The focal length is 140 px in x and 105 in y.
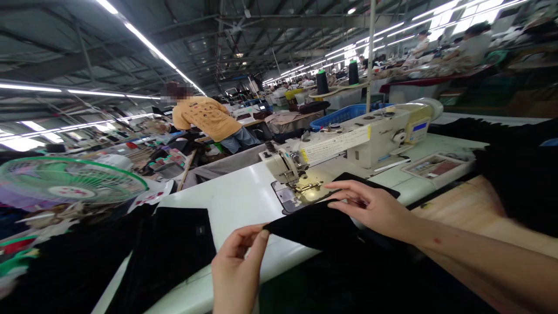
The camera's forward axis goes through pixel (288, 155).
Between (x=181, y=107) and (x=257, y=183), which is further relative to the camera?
(x=181, y=107)

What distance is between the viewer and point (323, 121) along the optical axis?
1.277 m

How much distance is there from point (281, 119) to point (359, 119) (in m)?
1.230

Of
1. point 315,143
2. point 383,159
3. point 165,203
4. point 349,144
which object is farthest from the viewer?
point 165,203

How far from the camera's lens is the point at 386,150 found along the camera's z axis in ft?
1.490

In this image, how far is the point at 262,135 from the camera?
2.320 meters

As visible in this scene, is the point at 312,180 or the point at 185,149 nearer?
the point at 312,180

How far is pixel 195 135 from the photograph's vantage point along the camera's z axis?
173.4cm

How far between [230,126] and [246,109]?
563 millimetres

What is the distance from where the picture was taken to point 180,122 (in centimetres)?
137.9

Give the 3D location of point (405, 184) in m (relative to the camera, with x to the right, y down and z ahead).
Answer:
(0.335, 0.109, 0.390)

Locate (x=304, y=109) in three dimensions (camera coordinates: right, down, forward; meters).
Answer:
(0.191, -0.752, 1.628)

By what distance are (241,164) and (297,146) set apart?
0.872 metres

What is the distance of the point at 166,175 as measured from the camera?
3.219 ft

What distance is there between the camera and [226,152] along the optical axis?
193.5 centimetres

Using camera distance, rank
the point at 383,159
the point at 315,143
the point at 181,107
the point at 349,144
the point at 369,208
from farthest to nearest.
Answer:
the point at 181,107, the point at 383,159, the point at 349,144, the point at 315,143, the point at 369,208

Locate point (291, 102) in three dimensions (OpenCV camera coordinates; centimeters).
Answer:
(10.8, -298.1, 565.9)

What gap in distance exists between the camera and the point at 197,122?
1.381 meters

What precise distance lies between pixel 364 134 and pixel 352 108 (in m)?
1.326

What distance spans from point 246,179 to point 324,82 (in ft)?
2.200

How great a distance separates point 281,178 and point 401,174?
15.09 inches

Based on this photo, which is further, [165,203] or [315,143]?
[165,203]

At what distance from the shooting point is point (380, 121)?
0.370 metres
